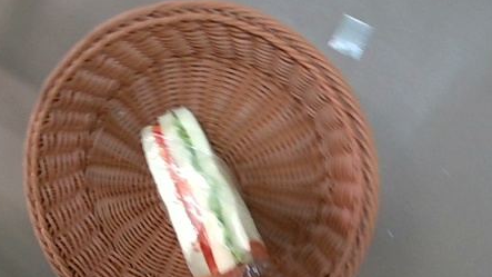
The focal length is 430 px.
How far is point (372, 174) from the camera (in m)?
0.32
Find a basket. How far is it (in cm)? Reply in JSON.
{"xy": [74, 246], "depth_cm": 39.5}
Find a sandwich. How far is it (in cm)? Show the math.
Pixel: (197, 205)
Endpoints: (168, 214), (234, 183)
Size in the image = √((234 - 168)² + (214 - 183)²) = 73 px
Actual size ≈ 5.4 cm
Depth = focal length · actual size / size in the image = 430 · 5.4 / 73 = 31.8 cm
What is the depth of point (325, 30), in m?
0.37
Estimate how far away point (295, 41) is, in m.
0.32
